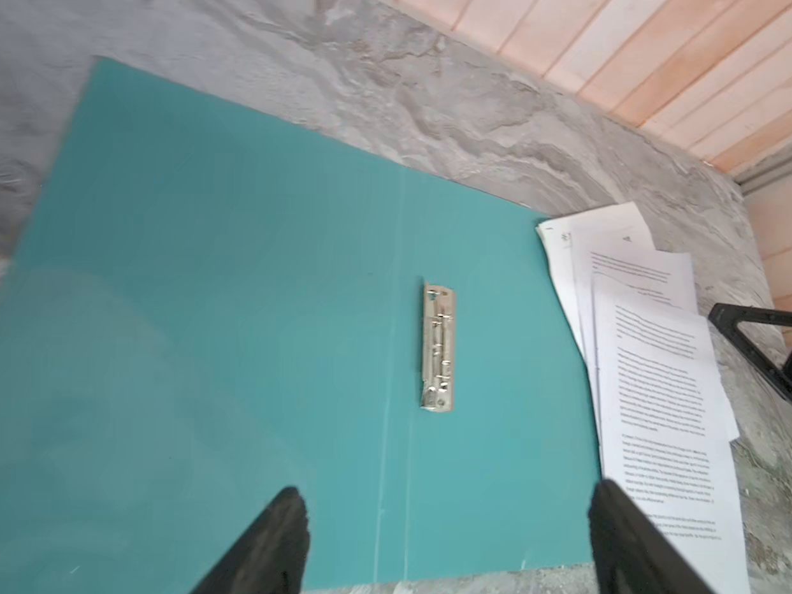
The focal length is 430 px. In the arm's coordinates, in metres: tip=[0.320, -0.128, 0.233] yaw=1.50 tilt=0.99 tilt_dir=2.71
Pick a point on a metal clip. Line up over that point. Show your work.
Metal clip: at (440, 299)
Spot straight below the gripper: (274, 487)
Offset right in the image ~ 0.115 m
Offset up in the image ~ 0.135 m
Image right, in the arm's axes = (cos(yaw), sin(yaw)) = (cos(1.50), sin(1.50)) = (0.071, 0.997)
Image up, in the arm's axes = (-sin(yaw), cos(yaw)) = (-0.997, 0.071)
Move = offset right * image right + offset up * image up = 0.115 * (0.071, 0.997) + 0.135 * (-0.997, 0.071) = (-0.126, 0.124) m
Target = tip + move = (0.320, -0.128) + (-0.126, 0.124) = (0.194, -0.004) m
Length of the move = sqrt((-0.126)**2 + 0.124**2) = 0.177 m
Lined up to begin with (within 0.02 m)? 0.177 >= 0.02, so no
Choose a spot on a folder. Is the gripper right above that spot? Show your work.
Folder: at (194, 368)
Spot straight below the gripper: (274, 487)
Offset right in the image ~ -0.059 m
Offset up in the image ~ 0.065 m
Image right, in the arm's axes = (cos(yaw), sin(yaw)) = (cos(1.50), sin(1.50)) = (0.071, 0.997)
Image up, in the arm's axes = (-sin(yaw), cos(yaw)) = (-0.997, 0.071)
Move = offset right * image right + offset up * image up = -0.059 * (0.071, 0.997) + 0.065 * (-0.997, 0.071) = (-0.069, -0.054) m
Target = tip + move = (0.320, -0.128) + (-0.069, -0.054) = (0.251, -0.182) m
Length of the move = sqrt((-0.069)**2 + (-0.054)**2) = 0.088 m
Lined up (within 0.02 m)? 0.088 >= 0.02, so no
